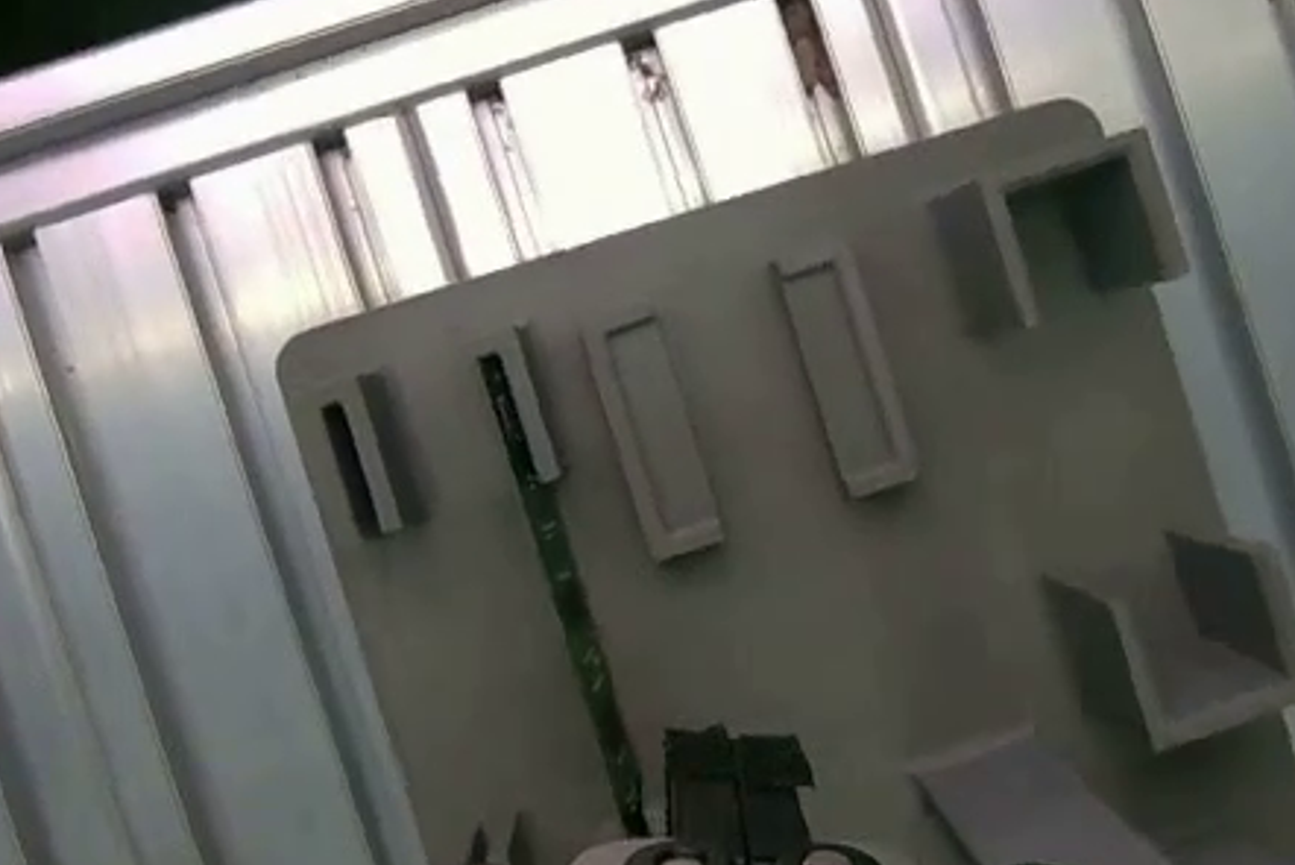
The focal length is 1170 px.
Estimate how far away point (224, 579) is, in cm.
28.2
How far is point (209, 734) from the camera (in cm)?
28.1
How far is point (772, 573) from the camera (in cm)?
27.7
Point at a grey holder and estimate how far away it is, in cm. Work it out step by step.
Position in the image: (1176, 670)
Endpoints: (1075, 673), (1291, 598)
Span in the image = √((1291 - 1075)² + (673 - 598)²) = 229 px
True span ≈ 5.1 cm
Depth = focal length · true span / span in the image = 1170 · 5.1 / 229 = 26.1 cm
